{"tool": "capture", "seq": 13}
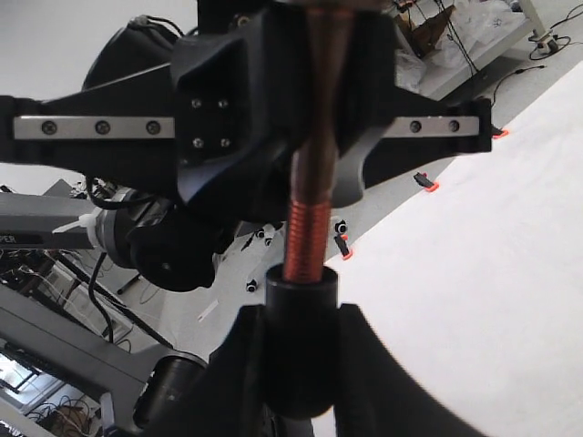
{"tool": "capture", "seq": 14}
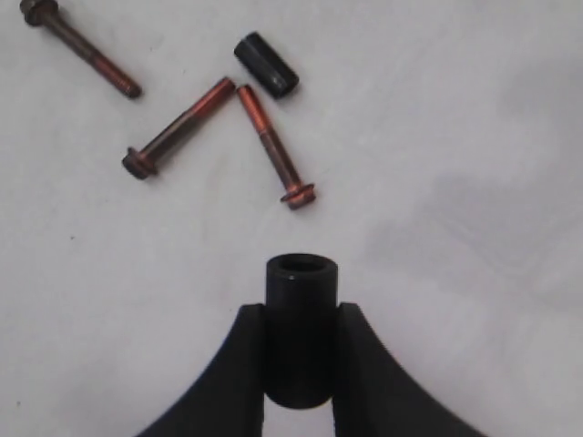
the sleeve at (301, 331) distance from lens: 10.4 centimetres
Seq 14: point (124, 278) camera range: 25.5 centimetres
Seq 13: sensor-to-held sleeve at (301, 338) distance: 9.9 centimetres
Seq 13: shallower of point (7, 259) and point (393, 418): point (393, 418)
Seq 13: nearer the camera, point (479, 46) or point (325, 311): point (325, 311)
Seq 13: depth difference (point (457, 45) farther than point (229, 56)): 222.8 centimetres
